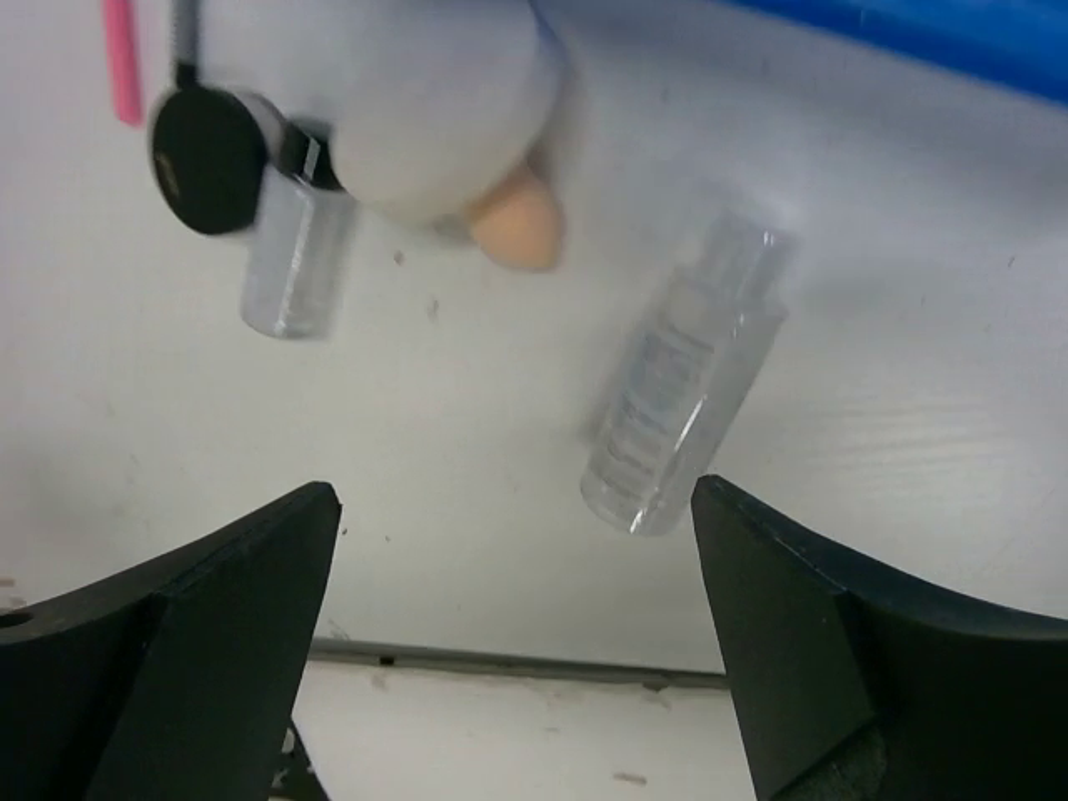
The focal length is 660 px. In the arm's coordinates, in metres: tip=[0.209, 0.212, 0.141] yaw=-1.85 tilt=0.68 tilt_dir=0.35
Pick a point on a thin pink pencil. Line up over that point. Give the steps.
Thin pink pencil: pixel (120, 29)
Going straight down, the gripper lands at: (639, 378)
Gap right in the picture ≈ -0.258 m
Gap up in the picture ≈ 0.134 m
Picture right, in the arm's axes = (cos(yaw), sin(yaw)) = (cos(-1.85), sin(-1.85)) = (-0.276, -0.961)
Picture up, in the arm's axes = (-sin(yaw), cos(yaw)) = (0.961, -0.276)
Move = gap right × picture right + gap up × picture up = -0.258 × (-0.276, -0.961) + 0.134 × (0.961, -0.276) = (0.200, 0.211) m
Goal = tip + move = (0.209, 0.212) + (0.200, 0.211) = (0.409, 0.423) m
Distance to move = √(0.200² + 0.211²) = 0.291 m
Lined up already (within 0.02 m)? 0.291 ≥ 0.02, so no
